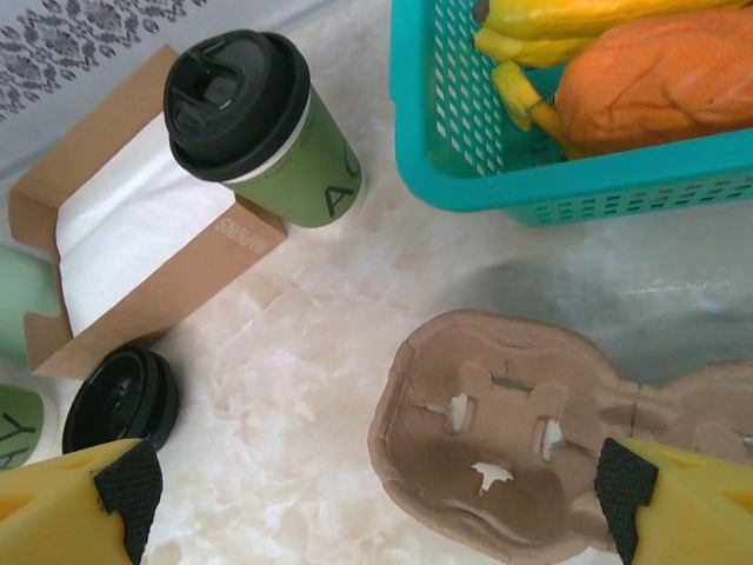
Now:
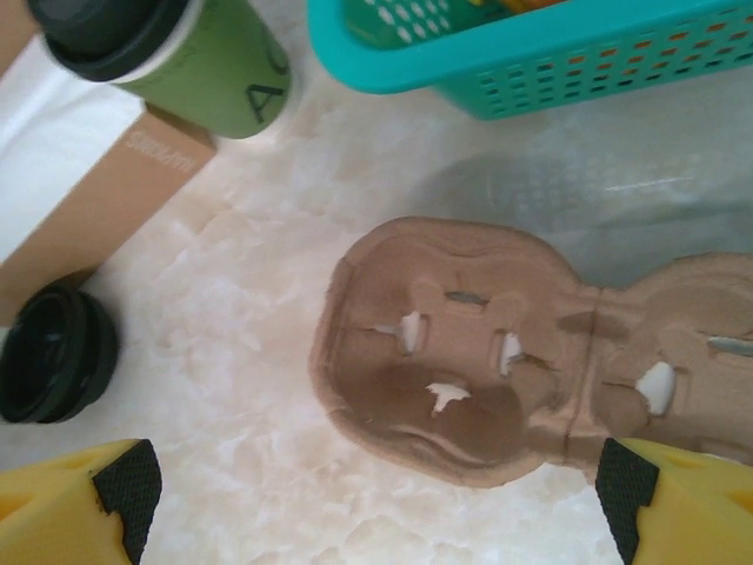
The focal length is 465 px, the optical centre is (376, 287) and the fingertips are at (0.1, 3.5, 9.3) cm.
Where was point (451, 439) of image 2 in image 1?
[498, 518]
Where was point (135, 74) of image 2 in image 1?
[242, 178]
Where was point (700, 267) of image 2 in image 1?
[731, 372]
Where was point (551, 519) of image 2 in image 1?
out of view
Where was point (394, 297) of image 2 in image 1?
[446, 379]
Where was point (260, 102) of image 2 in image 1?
[334, 200]
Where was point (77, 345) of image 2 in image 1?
[148, 401]
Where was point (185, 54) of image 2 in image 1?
[283, 163]
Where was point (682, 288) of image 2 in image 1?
[716, 390]
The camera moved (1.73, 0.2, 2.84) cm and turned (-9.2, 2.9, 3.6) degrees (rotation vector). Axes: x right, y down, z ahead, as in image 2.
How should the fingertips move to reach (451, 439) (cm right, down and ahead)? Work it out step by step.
In image 1: (498, 518)
Lens distortion: small, but the shift is too small to rely on once the turn is undone
Depth ≈ 18.4 cm
Right of the camera = (x - centre x) · depth / focal length = (451 - 376) · 18.4 / 465 = 3.0 cm
Down from the camera = (y - centre y) · depth / focal length = (439 - 287) · 18.4 / 465 = 6.0 cm
Offset = (right, down, depth) - fingertips = (3.0, 6.0, 18.4) - (0.1, 3.5, 9.3) = (2.9, 2.5, 9.1) cm
Between the fingers? no
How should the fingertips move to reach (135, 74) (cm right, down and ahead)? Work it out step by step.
In image 1: (242, 178)
Lens distortion: small
Corrected for the turn = (242, 178) rotated by (9.2, -2.9, -3.6) degrees = (199, 103)
Shift in x = 199 - 135 = 64 px
Pixels from centre = 199 - 376 = -177 px
Depth = (focal length · move right - pixels from centre · move ahead) / shift = (465 · 1.73 - (-177) · 2.84) / 64 = (804.45 - (-502.68)) / 64 = 1307.13 / 64 = 20.4 cm
Right of the camera ≈ -10.7 cm
Down from the camera ≈ -9.5 cm
Offset = (right, down, depth) - fingertips = (-10.7, -9.5, 20.4) - (0.1, 3.5, 9.3) = (-10.8, -13.0, 11.1) cm
Between the fingers? no
